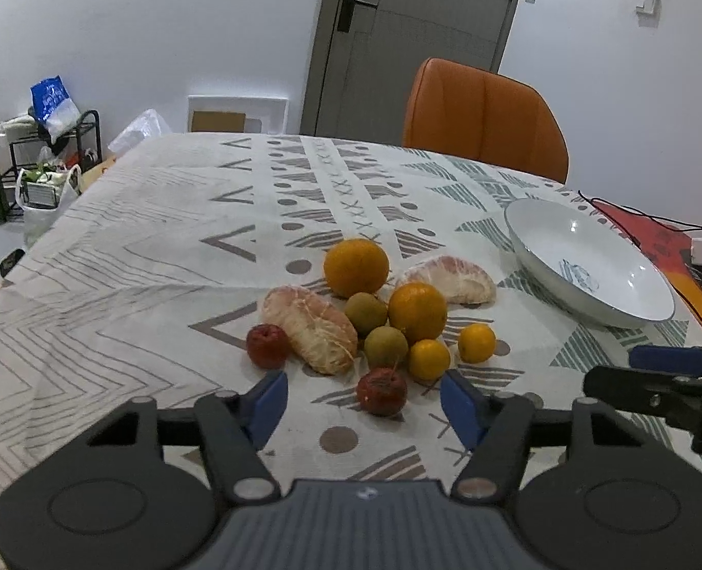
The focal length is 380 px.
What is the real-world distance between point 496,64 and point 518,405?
194.9cm

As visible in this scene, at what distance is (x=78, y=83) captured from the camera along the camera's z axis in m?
1.253

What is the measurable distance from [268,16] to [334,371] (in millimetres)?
1653

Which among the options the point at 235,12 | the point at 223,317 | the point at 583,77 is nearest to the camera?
the point at 223,317

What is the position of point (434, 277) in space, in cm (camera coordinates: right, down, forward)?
(6.1, -0.5, 27.4)

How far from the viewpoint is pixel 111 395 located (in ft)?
0.535

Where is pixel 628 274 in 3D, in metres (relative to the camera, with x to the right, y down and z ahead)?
(0.310, -0.012, 0.344)

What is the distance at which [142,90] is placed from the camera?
4.516 feet

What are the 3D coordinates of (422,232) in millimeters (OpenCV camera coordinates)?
(65, -48, 345)

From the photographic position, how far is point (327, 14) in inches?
52.25

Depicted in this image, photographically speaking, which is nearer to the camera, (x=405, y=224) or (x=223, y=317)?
(x=223, y=317)

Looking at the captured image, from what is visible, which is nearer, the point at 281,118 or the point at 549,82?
the point at 549,82

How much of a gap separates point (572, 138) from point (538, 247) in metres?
1.111

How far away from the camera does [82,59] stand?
119.0 cm

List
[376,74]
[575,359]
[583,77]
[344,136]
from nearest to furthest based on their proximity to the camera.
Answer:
[575,359] < [583,77] < [376,74] < [344,136]

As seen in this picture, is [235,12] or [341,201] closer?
[341,201]

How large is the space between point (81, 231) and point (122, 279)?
0.088m

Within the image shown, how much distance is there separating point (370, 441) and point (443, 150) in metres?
0.704

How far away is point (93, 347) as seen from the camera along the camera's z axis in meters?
0.183

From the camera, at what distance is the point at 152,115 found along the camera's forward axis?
134.1cm

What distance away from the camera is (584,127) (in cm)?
107.7

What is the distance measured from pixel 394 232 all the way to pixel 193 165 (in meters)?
0.248

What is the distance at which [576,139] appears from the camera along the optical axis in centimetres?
112.7
